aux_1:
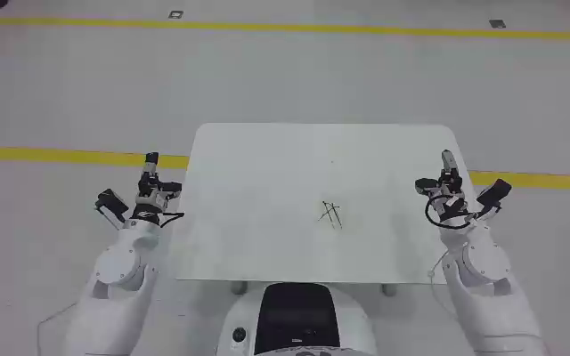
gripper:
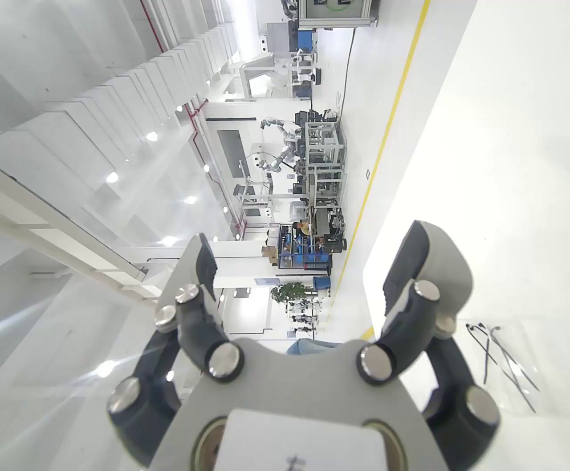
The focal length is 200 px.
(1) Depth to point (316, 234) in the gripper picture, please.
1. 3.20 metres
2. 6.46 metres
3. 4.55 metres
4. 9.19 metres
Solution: 3
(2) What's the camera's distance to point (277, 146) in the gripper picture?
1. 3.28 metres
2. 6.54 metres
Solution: 2
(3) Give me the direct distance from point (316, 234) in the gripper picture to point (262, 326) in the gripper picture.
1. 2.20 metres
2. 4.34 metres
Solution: 2
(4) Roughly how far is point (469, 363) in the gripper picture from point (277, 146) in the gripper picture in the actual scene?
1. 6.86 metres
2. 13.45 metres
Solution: 1
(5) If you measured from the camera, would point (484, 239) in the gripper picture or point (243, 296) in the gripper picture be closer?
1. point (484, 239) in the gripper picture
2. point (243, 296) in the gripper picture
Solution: 1
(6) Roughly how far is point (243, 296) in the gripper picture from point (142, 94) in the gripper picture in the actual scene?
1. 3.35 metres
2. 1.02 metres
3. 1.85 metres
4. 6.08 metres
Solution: 4
